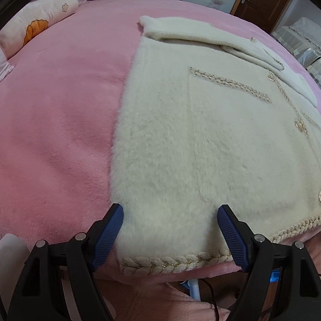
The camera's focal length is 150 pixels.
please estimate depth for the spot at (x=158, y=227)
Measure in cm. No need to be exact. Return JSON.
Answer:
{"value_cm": 10}
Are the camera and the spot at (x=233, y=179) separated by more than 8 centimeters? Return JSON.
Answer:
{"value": true}
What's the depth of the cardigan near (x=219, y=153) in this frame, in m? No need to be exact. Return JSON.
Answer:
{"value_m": 0.12}
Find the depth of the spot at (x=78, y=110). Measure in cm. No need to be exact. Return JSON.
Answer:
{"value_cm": 13}
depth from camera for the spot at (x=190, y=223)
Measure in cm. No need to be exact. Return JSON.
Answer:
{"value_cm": 10}
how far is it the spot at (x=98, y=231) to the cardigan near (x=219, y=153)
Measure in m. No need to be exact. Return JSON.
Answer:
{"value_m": 0.11}
